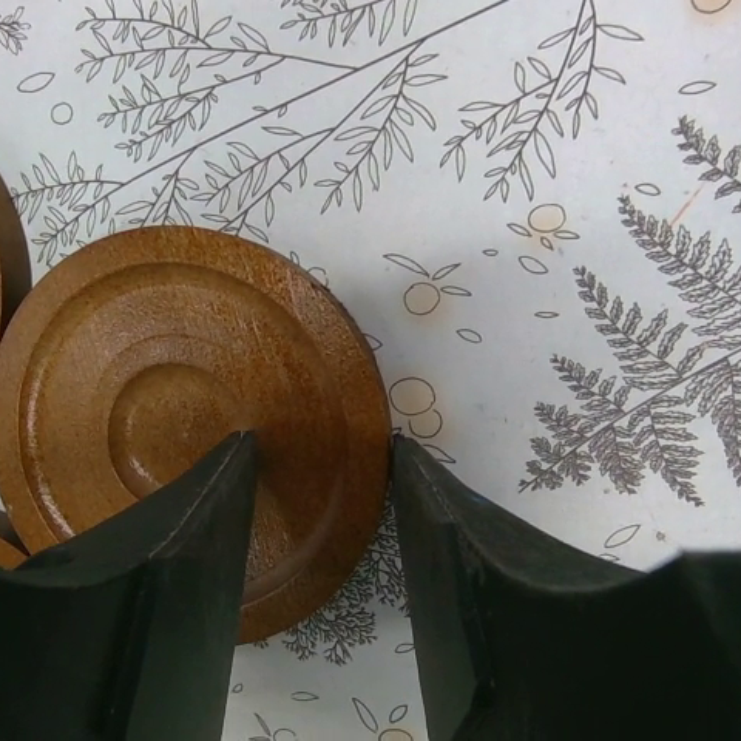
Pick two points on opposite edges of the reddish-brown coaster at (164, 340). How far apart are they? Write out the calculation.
Actual span: about 10.6 cm
Edges: (4, 337), (383, 500)
Span in pixels = sqrt((383 - 4)^2 + (500 - 337)^2) = 413 px
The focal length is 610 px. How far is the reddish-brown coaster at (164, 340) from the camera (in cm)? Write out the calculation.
Distance = focal length * actual span / span in pixels = 610 * 10.6 / 413 = 15.7 cm
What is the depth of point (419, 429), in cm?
15.1
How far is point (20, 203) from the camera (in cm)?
16.5
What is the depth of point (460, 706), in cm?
7.5
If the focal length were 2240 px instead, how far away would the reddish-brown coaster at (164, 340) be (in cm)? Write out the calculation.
Distance = focal length * actual span / span in pixels = 2240 * 10.6 / 413 = 57.5 cm
